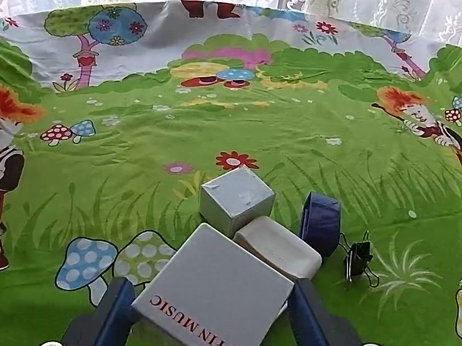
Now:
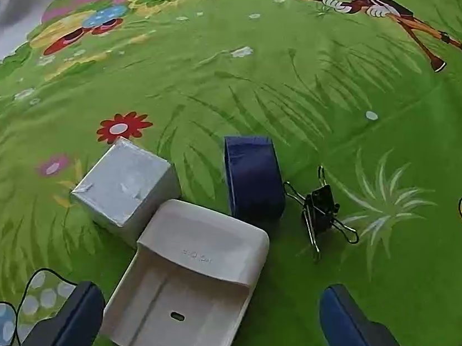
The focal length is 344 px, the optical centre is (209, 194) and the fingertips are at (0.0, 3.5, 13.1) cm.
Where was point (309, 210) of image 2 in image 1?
[351, 255]
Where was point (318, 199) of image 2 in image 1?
[360, 249]
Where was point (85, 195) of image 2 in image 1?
[211, 191]
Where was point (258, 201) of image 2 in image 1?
[320, 237]
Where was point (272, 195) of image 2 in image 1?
[331, 236]
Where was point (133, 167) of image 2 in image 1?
[249, 185]
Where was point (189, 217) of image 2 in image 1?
[274, 230]
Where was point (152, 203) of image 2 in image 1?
[253, 213]
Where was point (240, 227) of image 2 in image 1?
[306, 248]
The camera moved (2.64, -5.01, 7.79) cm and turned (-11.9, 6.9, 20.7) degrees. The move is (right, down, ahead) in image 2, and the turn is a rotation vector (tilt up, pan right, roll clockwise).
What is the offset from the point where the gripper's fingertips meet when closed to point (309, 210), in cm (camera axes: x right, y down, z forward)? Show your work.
In image 1: (351, 255)
Lens distortion: noticeable, but triangulation still works here
Corrected for the turn = (351, 255) rotated by (11.9, -6.9, -20.7) degrees = (304, 139)
Disparity in y = 139 - 210 = -71 px
Pixels from centre = 139 - 194 = -55 px
Depth = (focal length * move down - pixels from centre * move ahead) / disparity = (344 * (-5.01) - (-55) * 7.79) / (-71) = (-1723.44 - (-428.45)) / (-71) = -1294.99 / (-71) = 18.2 cm
Right of the camera = (x - centre x) * depth / focal length = (309 - 209) * 18.2 / 344 = 5.3 cm
Down from the camera = (y - centre y) * depth / focal length = (210 - 194) * 18.2 / 344 = 0.8 cm
Offset = (right, down, depth) - fingertips = (5.3, 0.8, 18.2) - (0.0, 3.5, 13.1) = (5.3, -2.7, 5.1) cm
Would closing now pinch that exact spot? no
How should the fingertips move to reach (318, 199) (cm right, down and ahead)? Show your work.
In image 1: (360, 249)
Lens distortion: noticeable, but triangulation still works here
Corrected for the turn = (360, 249) rotated by (11.9, -6.9, -20.7) degrees = (311, 130)
Disparity in y = 130 - 199 = -69 px
Pixels from centre = 130 - 194 = -64 px
Depth = (focal length * move down - pixels from centre * move ahead) / disparity = (344 * (-5.01) - (-64) * 7.79) / (-69) = (-1723.44 - (-498.56)) / (-69) = -1224.88 / (-69) = 17.8 cm
Right of the camera: about 5.8 cm
Down from the camera: about 0.3 cm
Offset = (right, down, depth) - fingertips = (5.8, 0.3, 17.8) - (0.0, 3.5, 13.1) = (5.8, -3.2, 4.7) cm
Would closing now pinch that exact spot? no
